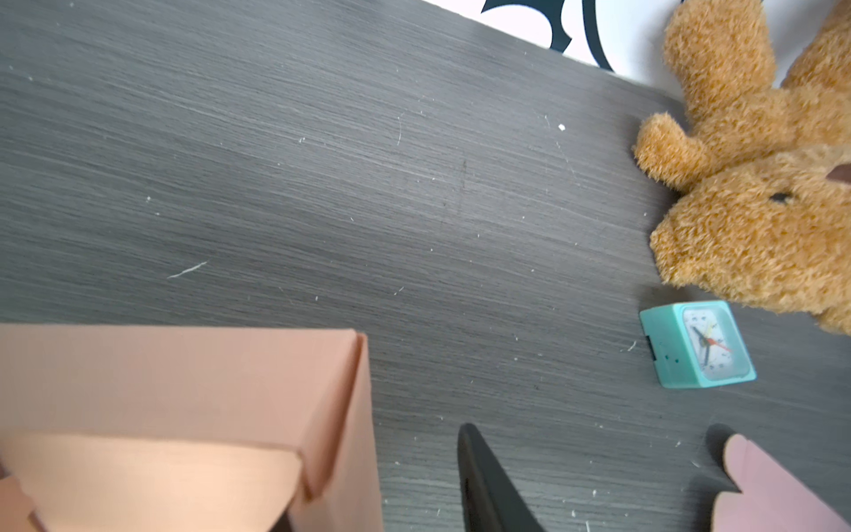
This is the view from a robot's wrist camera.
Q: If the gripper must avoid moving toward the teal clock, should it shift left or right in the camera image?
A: left
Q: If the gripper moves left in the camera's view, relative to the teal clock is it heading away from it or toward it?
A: away from it
